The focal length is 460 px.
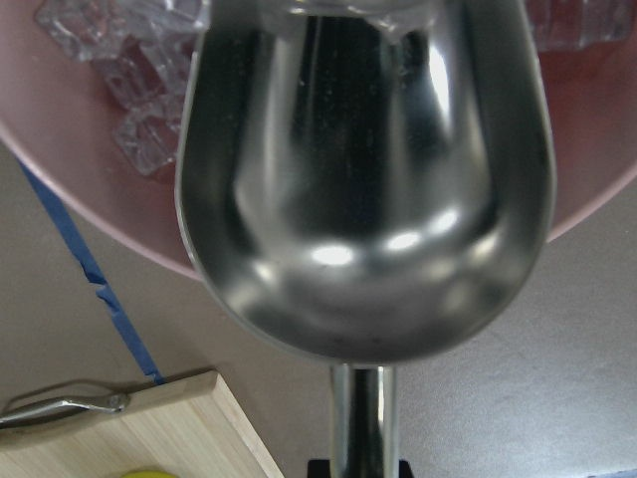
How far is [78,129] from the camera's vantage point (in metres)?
0.14

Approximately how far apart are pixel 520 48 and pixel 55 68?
0.431 feet

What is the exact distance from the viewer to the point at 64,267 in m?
0.26

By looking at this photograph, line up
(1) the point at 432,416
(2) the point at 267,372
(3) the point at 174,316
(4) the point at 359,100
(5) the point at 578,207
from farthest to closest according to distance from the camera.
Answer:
(1) the point at 432,416 → (2) the point at 267,372 → (3) the point at 174,316 → (5) the point at 578,207 → (4) the point at 359,100

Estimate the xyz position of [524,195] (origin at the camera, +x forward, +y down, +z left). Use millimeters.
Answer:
(120, -11, -53)

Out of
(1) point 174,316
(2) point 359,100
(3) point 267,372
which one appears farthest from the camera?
(3) point 267,372

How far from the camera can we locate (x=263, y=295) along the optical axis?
0.12m

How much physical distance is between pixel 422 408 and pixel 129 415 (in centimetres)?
19.5

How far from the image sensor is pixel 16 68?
0.12m

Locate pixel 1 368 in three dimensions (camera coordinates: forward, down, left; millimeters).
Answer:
(295, 85, 205)

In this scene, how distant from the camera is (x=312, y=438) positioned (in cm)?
33.4

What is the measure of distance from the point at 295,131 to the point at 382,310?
0.05m

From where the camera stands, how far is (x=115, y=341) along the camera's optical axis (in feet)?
0.94

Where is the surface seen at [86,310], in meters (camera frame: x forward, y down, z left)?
(0.273, 0.043, 0.138)

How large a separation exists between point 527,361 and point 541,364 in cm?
1.1

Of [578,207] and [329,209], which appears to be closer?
[329,209]

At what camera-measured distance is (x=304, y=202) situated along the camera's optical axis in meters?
0.11

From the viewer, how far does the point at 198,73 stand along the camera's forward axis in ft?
0.39

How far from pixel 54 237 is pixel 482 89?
0.752ft

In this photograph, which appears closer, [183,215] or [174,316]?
[183,215]

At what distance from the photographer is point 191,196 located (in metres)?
0.12

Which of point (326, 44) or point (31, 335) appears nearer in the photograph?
point (326, 44)

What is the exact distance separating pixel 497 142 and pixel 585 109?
5.0 centimetres
